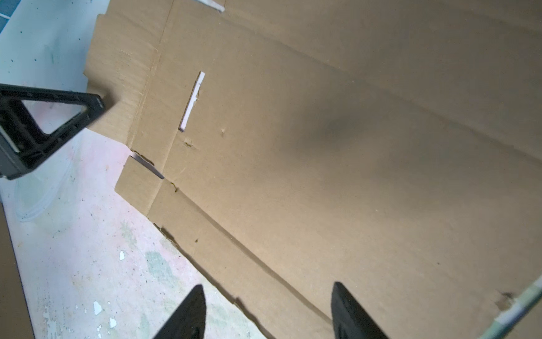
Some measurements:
Query: I'd like the distance from the camera to point (96, 103). Answer in cm. Tell me briefly.
Result: Approximately 19.9 cm.
Query: I'd like the distance from the camera to point (25, 99). Answer in cm. Tell me briefly.
Result: Approximately 16.5 cm.
Query: I'd like the distance from the camera to point (31, 250). Answer in cm. Tell me briefly.
Result: Approximately 35.1 cm.
Query: I'd like the distance from the camera to point (419, 206). Answer in cm. Tell me briefly.
Result: Approximately 14.1 cm.
Query: I'd like the distance from the camera to point (369, 183). Answer in cm. Tell me briefly.
Result: Approximately 15.1 cm.
Query: I'd like the distance from the camera to point (59, 259). Answer in cm. Tell me briefly.
Result: Approximately 31.6 cm.
Query: Check whether the distance from the camera to point (425, 58) exceeds 9.3 cm. (Y/N)
Result: Y
Query: Using depth, how far is point (369, 183) from point (425, 58)? Answer in cm. Tell me briefly.
Result: Around 8.1 cm, point to point.
